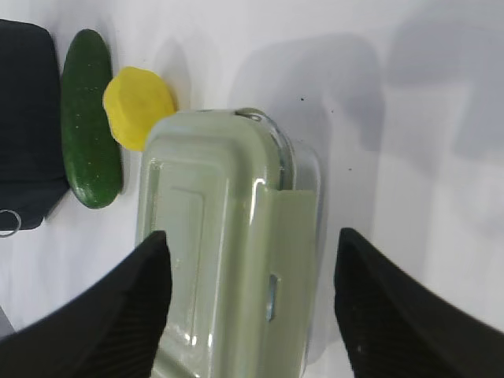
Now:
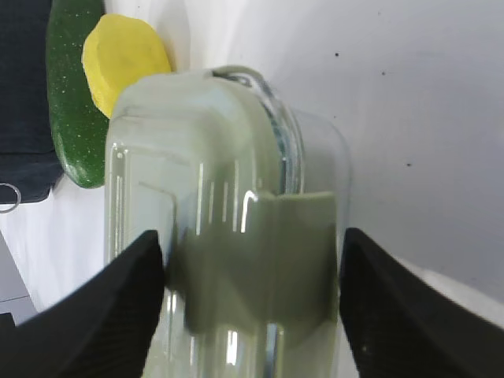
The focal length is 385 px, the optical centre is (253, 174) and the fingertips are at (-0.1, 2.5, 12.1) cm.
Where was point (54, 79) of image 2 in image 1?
[69, 116]
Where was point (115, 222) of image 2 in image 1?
[150, 217]
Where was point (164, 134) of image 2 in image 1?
[195, 151]
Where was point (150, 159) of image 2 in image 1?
[181, 170]
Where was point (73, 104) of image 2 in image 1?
[85, 137]
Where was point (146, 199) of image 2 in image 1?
[178, 199]
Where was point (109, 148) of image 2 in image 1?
[143, 164]
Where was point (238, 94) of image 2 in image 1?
[254, 126]
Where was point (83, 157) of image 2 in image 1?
[92, 181]
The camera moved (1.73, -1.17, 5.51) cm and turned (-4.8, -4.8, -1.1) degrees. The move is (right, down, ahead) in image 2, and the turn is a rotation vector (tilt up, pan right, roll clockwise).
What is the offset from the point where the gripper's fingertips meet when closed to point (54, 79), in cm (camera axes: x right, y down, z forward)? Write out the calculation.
In image 1: (69, 116)
Lens distortion: small
Corrected for the turn = (69, 116) rotated by (4.8, 4.8, 1.1) degrees = (106, 82)
Shift in x = 106 - 54 = 52 px
Pixels from centre = 106 - 253 = -147 px
Depth = (focal length * move right - pixels from centre * move ahead) / shift = (385 * 1.73 - (-147) * 5.51) / 52 = (666.05 - (-809.97)) / 52 = 1476.02 / 52 = 28.4 cm
Right of the camera = (x - centre x) * depth / focal length = (54 - 253) * 28.4 / 385 = -14.7 cm
Down from the camera = (y - centre y) * depth / focal length = (79 - 174) * 28.4 / 385 = -7.0 cm
Offset = (right, down, depth) - fingertips = (-14.7, -7.0, 28.4) - (-0.1, 2.5, 12.1) = (-14.6, -9.5, 16.3) cm
Would the fingertips close on that exact spot? no
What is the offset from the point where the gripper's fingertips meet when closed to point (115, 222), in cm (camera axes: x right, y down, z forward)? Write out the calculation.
In image 1: (150, 217)
Lens distortion: small
Corrected for the turn = (150, 217) rotated by (4.8, 4.8, 1.1) degrees = (184, 182)
Shift in x = 184 - 115 = 69 px
Pixels from centre = 184 - 253 = -69 px
Depth = (focal length * move right - pixels from centre * move ahead) / shift = (385 * 1.73 - (-69) * 5.51) / 69 = (666.05 - (-380.19)) / 69 = 1046.24 / 69 = 15.2 cm
Right of the camera = (x - centre x) * depth / focal length = (115 - 253) * 15.2 / 385 = -5.4 cm
Down from the camera = (y - centre y) * depth / focal length = (222 - 174) * 15.2 / 385 = 1.9 cm
Offset = (right, down, depth) - fingertips = (-5.4, 1.9, 15.2) - (-0.1, 2.5, 12.1) = (-5.3, -0.6, 3.1) cm
Would the fingertips close on that exact spot? no
